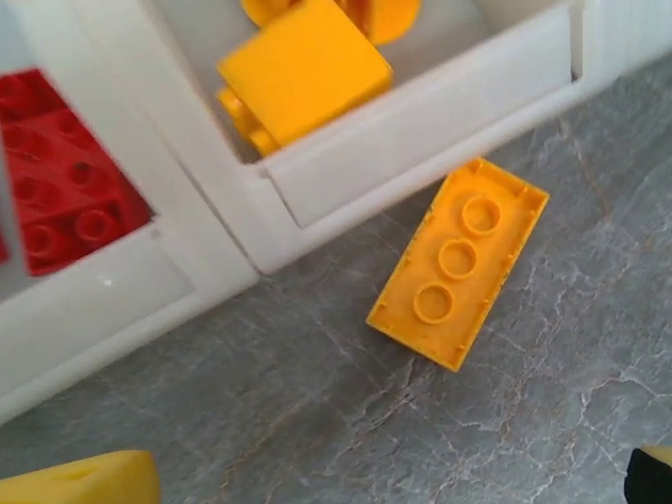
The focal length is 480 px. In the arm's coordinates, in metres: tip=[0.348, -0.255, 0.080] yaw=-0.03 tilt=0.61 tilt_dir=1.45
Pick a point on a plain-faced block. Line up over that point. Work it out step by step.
Plain-faced block: pixel (305, 68)
Spot straight below the gripper: (375, 433)
Offset right in the image: about -0.019 m
Offset up in the image: about 0.103 m
Image right, in the arm's axes = (cos(yaw), sin(yaw)) = (cos(-0.03), sin(-0.03)) = (1.000, -0.030)
Image up, in the arm's axes = (-sin(yaw), cos(yaw)) = (0.030, 1.000)
Move = offset right * image right + offset up * image up = -0.019 * (1.000, -0.030) + 0.103 * (0.030, 1.000) = (-0.016, 0.104) m
Goal = tip + move = (0.348, -0.255) + (-0.016, 0.104) = (0.332, -0.151) m
Length of the move = sqrt((-0.016)^2 + 0.104^2) = 0.105 m
Lined up before moving (within 0.02 m)? 0.105 >= 0.02, so no
